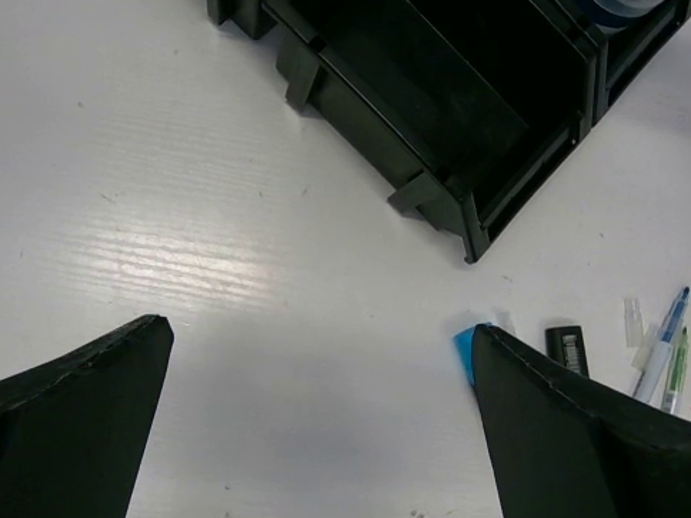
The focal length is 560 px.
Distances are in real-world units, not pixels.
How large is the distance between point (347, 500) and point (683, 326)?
0.859 feet

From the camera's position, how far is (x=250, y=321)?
334 mm

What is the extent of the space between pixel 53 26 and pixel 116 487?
0.305m

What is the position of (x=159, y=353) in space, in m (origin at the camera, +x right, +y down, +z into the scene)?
(-0.048, 0.024, 0.144)

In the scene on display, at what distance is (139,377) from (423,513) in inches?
10.55

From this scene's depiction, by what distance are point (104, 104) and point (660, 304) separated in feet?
1.266

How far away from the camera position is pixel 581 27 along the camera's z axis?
306mm

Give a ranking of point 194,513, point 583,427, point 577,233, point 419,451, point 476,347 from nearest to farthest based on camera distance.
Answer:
point 583,427 → point 476,347 → point 194,513 → point 419,451 → point 577,233

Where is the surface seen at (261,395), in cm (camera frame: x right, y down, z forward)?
(-5.0, 8.1, 33.1)

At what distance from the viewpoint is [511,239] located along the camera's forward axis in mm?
372

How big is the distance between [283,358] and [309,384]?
0.022 metres

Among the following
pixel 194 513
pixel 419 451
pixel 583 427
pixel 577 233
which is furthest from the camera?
pixel 577 233

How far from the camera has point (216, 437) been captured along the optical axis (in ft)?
1.061

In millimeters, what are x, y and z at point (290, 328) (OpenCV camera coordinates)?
(-33, 42, 338)

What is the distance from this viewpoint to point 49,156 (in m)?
0.319

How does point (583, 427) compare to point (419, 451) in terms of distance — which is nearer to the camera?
point (583, 427)

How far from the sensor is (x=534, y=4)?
30.3 cm

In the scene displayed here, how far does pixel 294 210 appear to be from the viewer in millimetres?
345

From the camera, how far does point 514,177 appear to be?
0.328 meters

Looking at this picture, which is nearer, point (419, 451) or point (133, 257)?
point (133, 257)

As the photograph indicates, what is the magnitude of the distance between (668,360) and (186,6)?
395mm

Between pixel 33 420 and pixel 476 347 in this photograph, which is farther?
pixel 476 347

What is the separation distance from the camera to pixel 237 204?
13.32 inches
